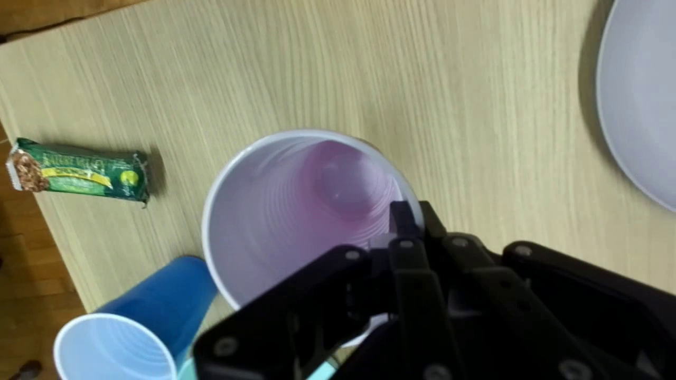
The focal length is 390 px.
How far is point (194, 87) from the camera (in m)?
0.33
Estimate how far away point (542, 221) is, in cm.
33.4
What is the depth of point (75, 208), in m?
0.38
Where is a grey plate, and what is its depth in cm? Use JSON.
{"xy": [644, 105], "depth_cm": 29.6}
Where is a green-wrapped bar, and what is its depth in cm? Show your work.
Pixel: (78, 170)
Edge pixels: (6, 160), (149, 179)
Size in the image = sqrt((149 - 6)^2 + (179 - 160)^2) = 144 px
Actual size ≈ 12.8 cm
Distance from the camera = focal length * actual size / size in the image = 390 * 12.8 / 144 = 34.7 cm
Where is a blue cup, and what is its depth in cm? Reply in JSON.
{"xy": [145, 312], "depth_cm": 29.0}
